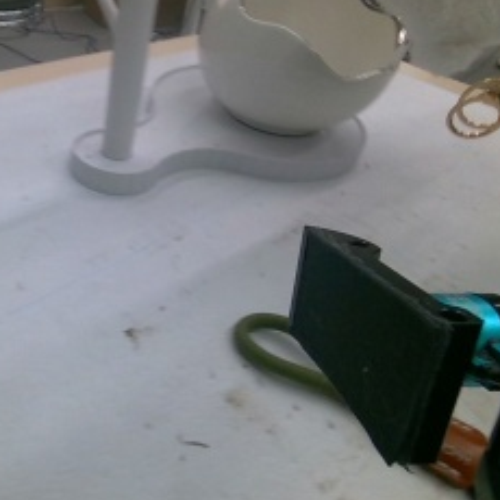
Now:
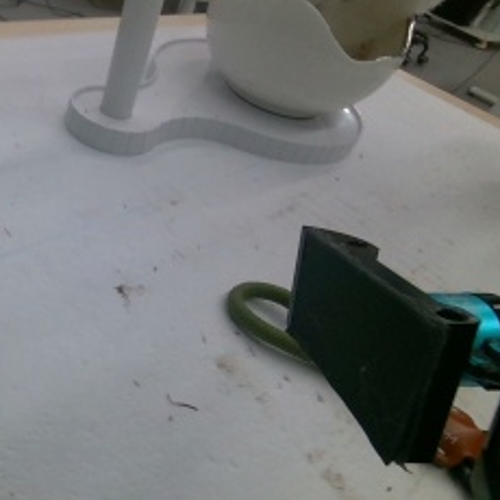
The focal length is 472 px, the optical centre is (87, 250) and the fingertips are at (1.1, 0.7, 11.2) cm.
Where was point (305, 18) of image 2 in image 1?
[289, 42]
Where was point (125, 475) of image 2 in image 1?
out of view
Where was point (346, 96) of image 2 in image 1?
[346, 108]
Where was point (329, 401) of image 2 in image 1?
[340, 428]
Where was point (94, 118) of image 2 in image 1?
[96, 163]
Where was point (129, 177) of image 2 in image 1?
[133, 217]
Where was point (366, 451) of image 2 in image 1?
[379, 476]
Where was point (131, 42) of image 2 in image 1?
[124, 79]
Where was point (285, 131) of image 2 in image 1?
[286, 151]
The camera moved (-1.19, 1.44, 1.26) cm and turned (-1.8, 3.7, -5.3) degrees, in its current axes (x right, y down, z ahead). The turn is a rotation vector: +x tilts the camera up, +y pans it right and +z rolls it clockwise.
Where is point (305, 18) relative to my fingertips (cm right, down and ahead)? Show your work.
In image 1: (289, 42)
Lens distortion: small
Corrected for the turn = (289, 42) rotated by (1.8, -3.7, 5.3) degrees = (275, 48)
Shift in x = 275 - 305 = -30 px
Pixels from centre = 275 - 87 = 188 px
Depth = (focal length * move right - pixels from centre * move ahead) / shift = (472 * (-1.19) - 188 * 1.26) / (-30) = (-561.68 - 236.88) / (-30) = -798.56 / (-30) = 26.6 cm
Right of the camera ~ 12.4 cm
Down from the camera ~ -13.2 cm
Offset = (right, down, depth) - fingertips = (12.4, -13.2, 26.6) - (1.1, 0.7, 11.2) = (11.3, -13.9, 15.4) cm
Between the fingers? no
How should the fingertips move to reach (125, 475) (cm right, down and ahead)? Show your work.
In image 1: out of view, so can't triangulate
Depth by eye ~ 14.2 cm
Right of the camera = (x - centre x) * depth / focal length = (125 - 87) * 14.2 / 472 = 1.1 cm
Down from the camera = (y - centre y) * depth / focal length = (475 - 250) * 14.2 / 472 = 6.8 cm
Offset = (right, down, depth) - fingertips = (1.1, 6.8, 14.2) - (1.1, 0.7, 11.2) = (0.0, 6.1, 3.0) cm
Between the fingers? no
